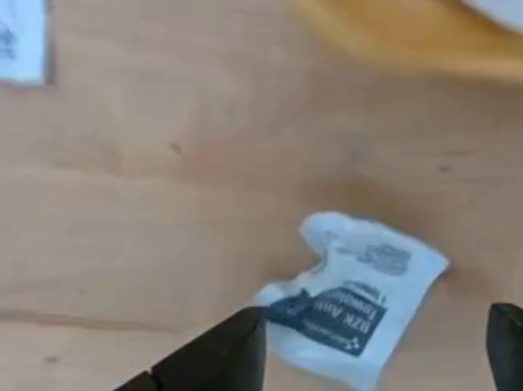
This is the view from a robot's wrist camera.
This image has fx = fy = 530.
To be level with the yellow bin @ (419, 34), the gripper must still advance 2 inches.
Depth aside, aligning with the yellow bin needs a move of 1 inch to the right and 2 inches up.
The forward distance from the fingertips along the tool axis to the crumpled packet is 2 inches.
